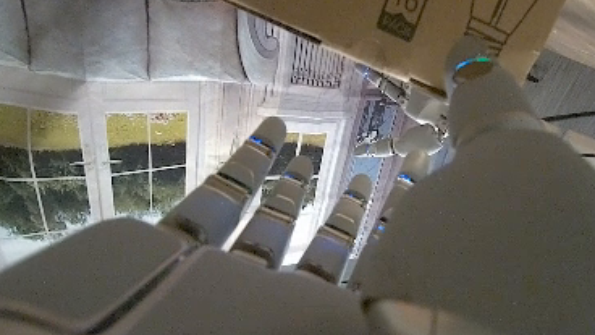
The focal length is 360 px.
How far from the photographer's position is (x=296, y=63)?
2.875 feet

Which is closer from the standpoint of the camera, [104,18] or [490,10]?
[490,10]

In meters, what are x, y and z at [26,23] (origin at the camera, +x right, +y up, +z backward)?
(-0.439, 0.219, -0.720)

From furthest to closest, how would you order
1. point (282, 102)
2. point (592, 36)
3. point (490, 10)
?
point (282, 102), point (592, 36), point (490, 10)

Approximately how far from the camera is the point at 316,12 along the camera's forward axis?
151 mm

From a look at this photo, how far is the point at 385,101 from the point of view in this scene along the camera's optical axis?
1.011m

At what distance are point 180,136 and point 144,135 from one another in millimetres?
69

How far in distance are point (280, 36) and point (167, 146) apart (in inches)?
13.15

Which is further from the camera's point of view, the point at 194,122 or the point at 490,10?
the point at 194,122

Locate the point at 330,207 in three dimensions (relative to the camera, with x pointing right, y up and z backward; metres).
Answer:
(0.108, -0.116, -1.106)

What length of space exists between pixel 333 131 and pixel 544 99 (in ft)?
4.909

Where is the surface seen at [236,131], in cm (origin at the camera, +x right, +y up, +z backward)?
(-13.5, 7.6, -91.3)

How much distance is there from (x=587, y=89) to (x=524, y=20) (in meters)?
2.007

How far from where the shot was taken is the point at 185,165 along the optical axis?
2.978 feet

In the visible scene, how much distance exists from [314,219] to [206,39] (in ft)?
1.796

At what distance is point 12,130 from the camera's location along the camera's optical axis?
76.4 cm

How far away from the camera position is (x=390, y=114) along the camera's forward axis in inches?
40.90

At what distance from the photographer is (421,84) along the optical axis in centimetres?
15.7

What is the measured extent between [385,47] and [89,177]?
2.642ft

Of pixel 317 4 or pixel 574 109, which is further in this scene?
pixel 574 109

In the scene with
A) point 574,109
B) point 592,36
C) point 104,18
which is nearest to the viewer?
point 592,36

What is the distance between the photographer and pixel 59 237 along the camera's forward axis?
2.837 feet

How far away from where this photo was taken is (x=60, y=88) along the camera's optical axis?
0.742m
